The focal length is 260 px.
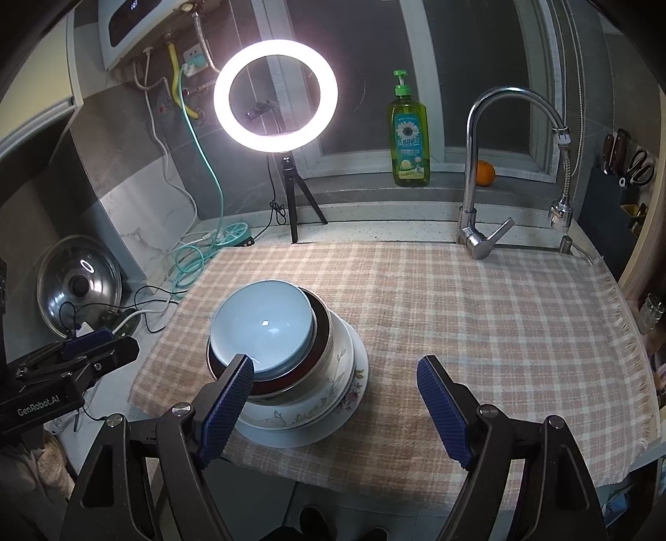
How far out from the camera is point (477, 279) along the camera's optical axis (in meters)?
0.390

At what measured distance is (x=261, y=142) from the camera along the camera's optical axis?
1.572 ft

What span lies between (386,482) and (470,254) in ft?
1.321

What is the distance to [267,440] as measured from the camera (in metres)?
0.246

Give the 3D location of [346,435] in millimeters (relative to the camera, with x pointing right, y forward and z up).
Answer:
(13, 266, -170)

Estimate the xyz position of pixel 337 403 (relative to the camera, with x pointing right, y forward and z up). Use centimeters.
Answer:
(0.4, 26.2, -12.5)

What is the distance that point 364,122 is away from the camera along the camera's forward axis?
59.0cm

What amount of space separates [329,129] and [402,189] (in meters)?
0.279

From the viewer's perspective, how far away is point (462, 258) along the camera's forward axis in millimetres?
431

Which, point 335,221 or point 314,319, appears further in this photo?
point 335,221

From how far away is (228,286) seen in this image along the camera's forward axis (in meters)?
0.505

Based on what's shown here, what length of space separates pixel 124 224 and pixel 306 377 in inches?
26.08

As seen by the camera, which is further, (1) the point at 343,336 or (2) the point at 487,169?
(2) the point at 487,169

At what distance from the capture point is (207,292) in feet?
1.658

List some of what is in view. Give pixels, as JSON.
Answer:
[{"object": "white floral bowl", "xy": [329, 375]}]

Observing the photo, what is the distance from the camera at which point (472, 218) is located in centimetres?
41.9

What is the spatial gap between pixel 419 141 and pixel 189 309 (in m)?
0.614

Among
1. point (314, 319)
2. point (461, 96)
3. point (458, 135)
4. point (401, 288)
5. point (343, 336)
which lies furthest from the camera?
point (458, 135)
